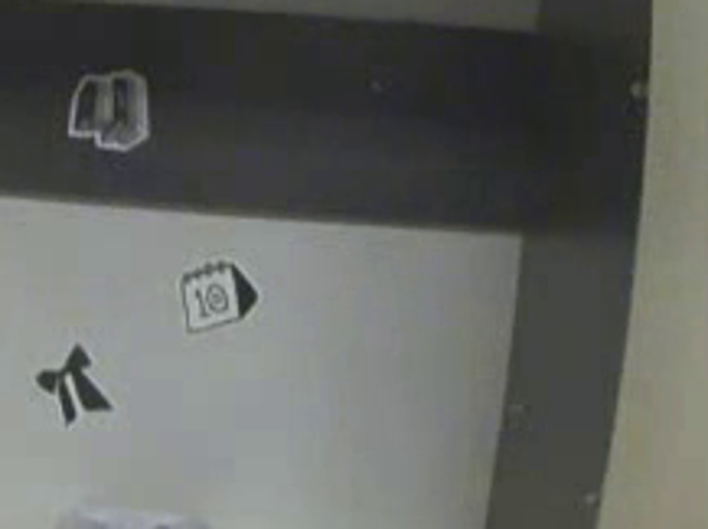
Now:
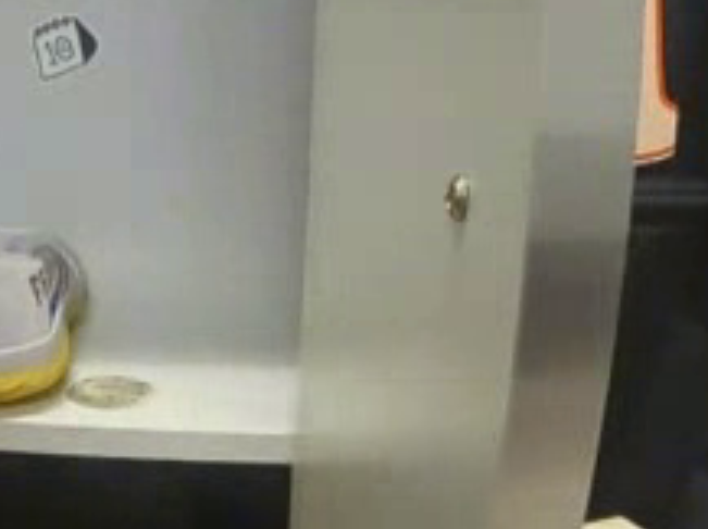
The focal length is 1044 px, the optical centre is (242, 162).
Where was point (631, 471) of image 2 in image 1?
out of view
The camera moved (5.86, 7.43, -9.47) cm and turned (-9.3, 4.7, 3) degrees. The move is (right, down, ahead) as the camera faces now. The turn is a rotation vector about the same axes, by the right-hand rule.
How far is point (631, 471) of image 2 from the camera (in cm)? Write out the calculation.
In image 1: out of view, so can't triangulate
Estimated depth ≈ 93.7 cm
